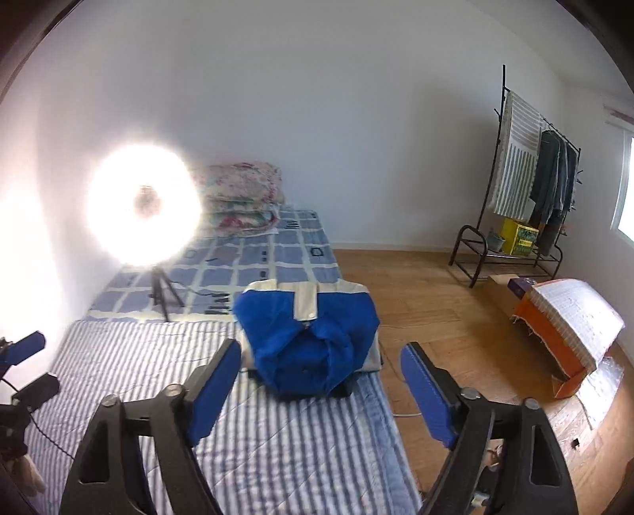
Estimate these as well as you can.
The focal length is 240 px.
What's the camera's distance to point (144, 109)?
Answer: approximately 0.944 metres
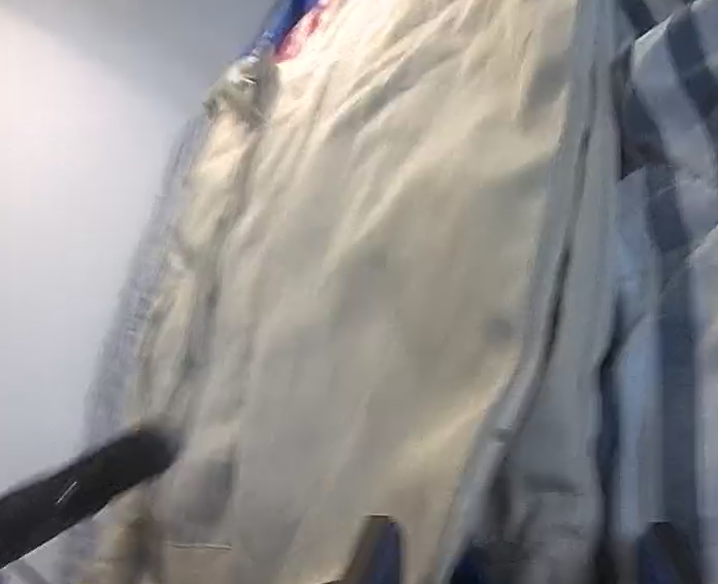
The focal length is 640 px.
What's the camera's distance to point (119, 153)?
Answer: approximately 0.944 metres
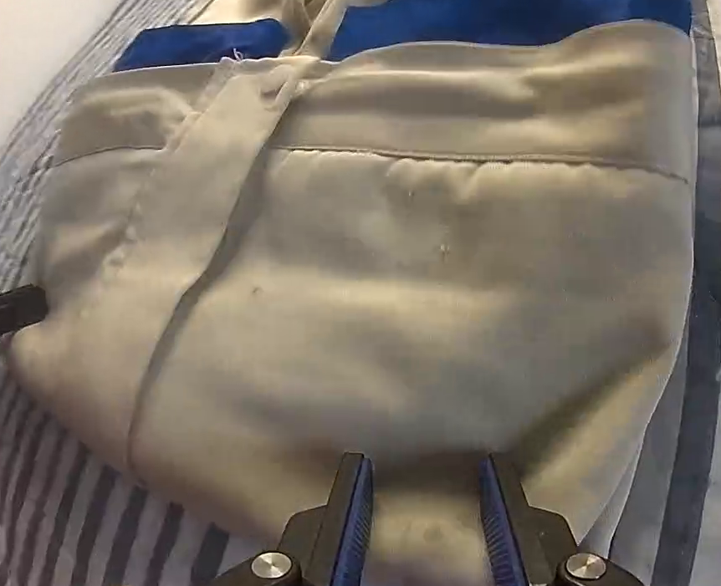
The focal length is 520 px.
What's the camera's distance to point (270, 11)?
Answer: approximately 0.282 metres
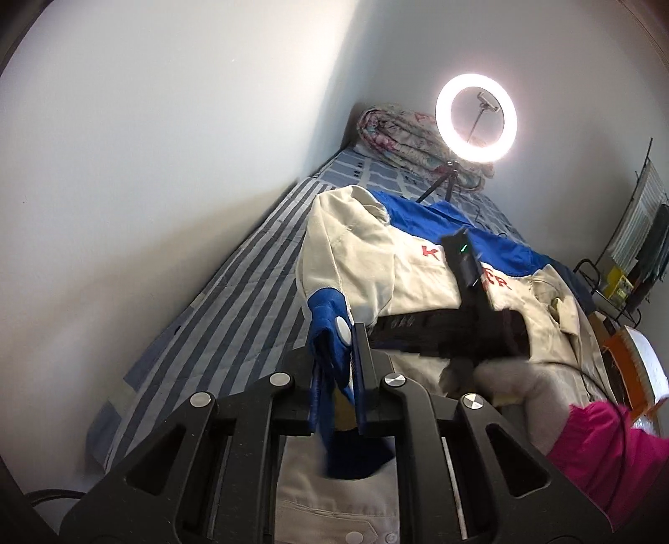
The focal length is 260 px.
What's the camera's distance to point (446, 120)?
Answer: approximately 0.594 metres
